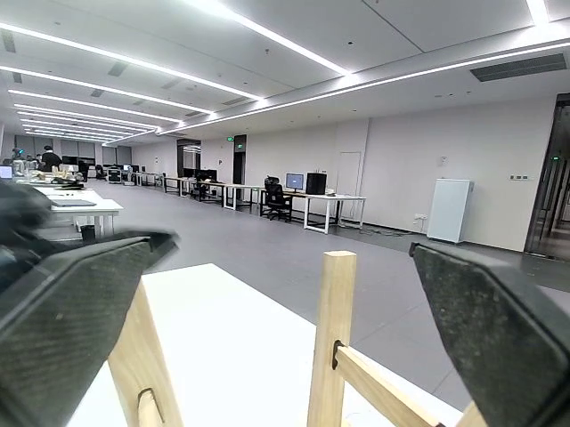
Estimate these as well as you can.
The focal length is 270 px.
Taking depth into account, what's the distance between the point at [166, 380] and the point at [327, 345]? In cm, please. It comes to 15.7 centimeters.
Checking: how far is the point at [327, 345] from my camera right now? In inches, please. It's about 11.2 inches away.
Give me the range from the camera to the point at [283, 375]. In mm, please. Its depth is about 428 millimeters.
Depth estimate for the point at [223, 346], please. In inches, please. Somewhere near 19.4 inches.
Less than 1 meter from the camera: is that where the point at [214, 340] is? Yes.
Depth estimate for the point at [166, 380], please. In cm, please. That's 21.0 centimeters.
